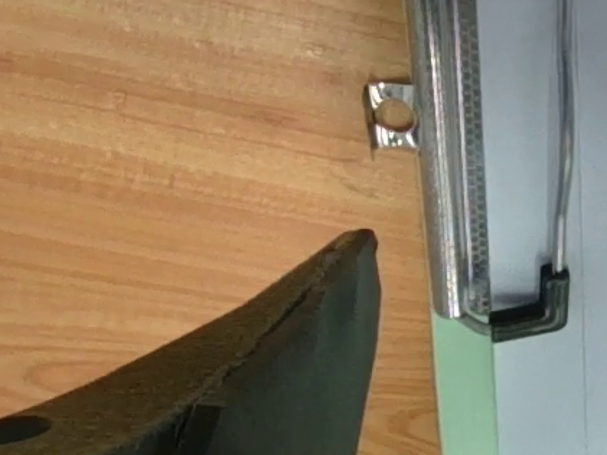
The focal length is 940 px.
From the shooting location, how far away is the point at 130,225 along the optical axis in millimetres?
202

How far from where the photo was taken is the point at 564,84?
15.8 centimetres

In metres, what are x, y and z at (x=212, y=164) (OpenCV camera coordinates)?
(-0.016, -0.012, 0.188)

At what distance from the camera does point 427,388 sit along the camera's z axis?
22.0cm

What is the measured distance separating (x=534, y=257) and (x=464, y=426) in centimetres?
5.7

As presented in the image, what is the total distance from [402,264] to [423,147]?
0.106 feet

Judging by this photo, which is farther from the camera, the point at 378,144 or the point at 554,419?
the point at 554,419

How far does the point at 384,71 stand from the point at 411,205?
0.031 metres

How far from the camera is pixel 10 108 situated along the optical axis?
18.8 centimetres

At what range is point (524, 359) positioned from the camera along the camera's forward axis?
8.01 inches

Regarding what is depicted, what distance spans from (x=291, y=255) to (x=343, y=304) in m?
0.072

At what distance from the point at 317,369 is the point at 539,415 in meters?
0.113

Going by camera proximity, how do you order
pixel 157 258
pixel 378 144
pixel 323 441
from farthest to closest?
pixel 157 258, pixel 378 144, pixel 323 441

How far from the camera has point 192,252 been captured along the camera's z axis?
0.670 feet

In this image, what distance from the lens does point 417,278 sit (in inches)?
7.81

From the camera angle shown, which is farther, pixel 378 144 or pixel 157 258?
pixel 157 258

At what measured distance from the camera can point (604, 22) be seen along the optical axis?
0.489ft

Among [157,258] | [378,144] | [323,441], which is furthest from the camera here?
[157,258]

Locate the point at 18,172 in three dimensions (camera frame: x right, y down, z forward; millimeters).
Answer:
(-52, -11, 198)

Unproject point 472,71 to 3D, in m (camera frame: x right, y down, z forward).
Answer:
(0.029, -0.027, 0.160)

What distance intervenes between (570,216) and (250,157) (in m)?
0.062

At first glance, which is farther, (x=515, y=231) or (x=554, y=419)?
(x=554, y=419)

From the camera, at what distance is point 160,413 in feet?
0.281
